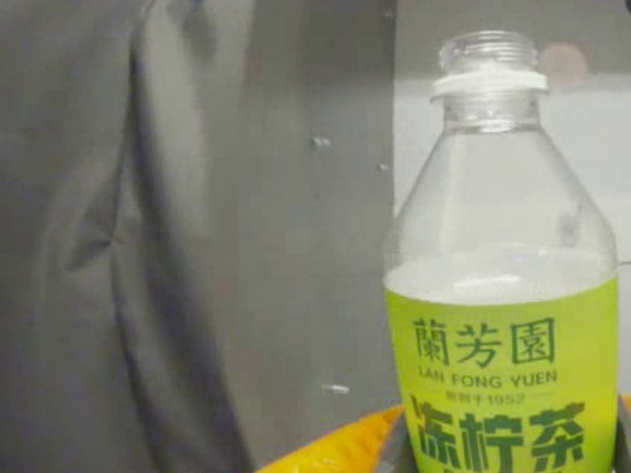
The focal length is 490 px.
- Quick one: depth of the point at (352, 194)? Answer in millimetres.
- 352 mm.
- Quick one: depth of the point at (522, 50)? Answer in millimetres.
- 106 mm.
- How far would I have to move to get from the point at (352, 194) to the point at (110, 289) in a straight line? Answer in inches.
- 30.7 in.
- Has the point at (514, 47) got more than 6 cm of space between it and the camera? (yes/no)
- Yes.
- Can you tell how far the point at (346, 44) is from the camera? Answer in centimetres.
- 32.1 cm.
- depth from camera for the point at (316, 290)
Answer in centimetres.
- 28.4 cm.
